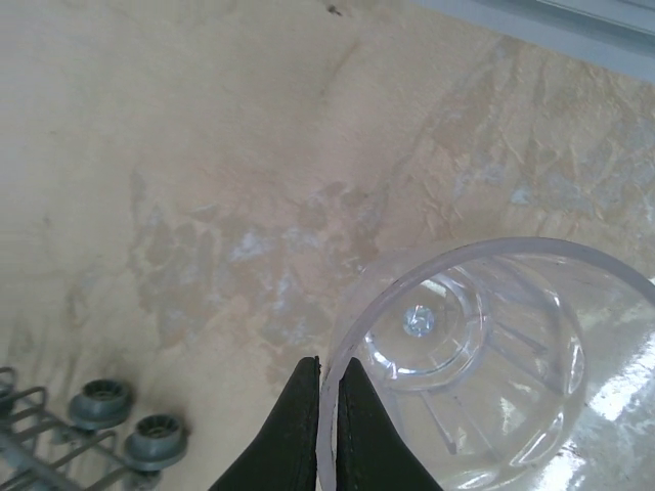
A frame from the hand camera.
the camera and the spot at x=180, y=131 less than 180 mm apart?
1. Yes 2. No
2
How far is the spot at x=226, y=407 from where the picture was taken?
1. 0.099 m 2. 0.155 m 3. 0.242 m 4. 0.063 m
3
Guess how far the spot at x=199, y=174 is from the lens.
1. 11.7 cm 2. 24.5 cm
2
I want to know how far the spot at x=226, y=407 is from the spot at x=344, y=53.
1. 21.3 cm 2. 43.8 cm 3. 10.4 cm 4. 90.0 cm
1
